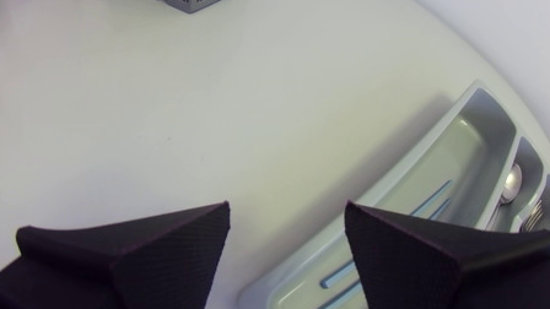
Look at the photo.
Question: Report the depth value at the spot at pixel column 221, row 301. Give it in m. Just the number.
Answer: 0.162

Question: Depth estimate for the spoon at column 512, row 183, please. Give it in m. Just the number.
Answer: 0.242

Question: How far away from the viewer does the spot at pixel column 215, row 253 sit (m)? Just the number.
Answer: 0.104

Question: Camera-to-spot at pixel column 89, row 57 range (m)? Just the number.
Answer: 0.240

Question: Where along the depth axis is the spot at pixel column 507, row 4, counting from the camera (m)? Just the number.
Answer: 0.363

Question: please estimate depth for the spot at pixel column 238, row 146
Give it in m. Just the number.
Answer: 0.224

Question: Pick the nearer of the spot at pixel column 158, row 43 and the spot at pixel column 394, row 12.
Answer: spot at pixel column 158, row 43

